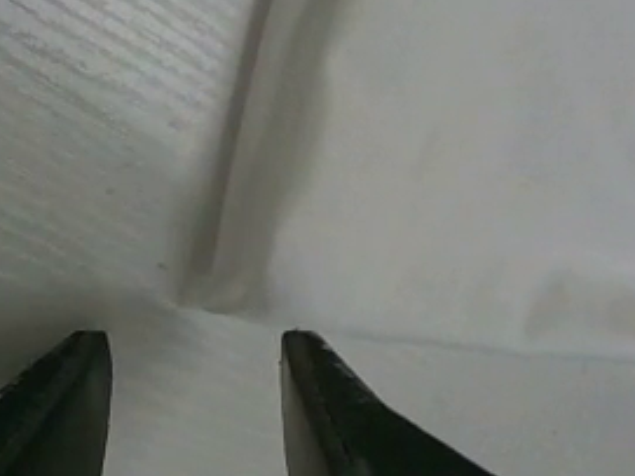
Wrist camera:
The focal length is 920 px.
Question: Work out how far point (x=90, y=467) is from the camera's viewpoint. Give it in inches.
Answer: 5.4 inches

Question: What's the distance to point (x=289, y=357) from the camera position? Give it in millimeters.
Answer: 135 millimeters

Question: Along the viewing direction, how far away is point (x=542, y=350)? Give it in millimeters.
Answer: 231 millimeters

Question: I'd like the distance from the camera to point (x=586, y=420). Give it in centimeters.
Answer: 25.5 centimeters

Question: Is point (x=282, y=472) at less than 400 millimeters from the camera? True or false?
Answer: true

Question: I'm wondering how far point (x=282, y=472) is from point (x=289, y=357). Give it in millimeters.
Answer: 59 millimeters

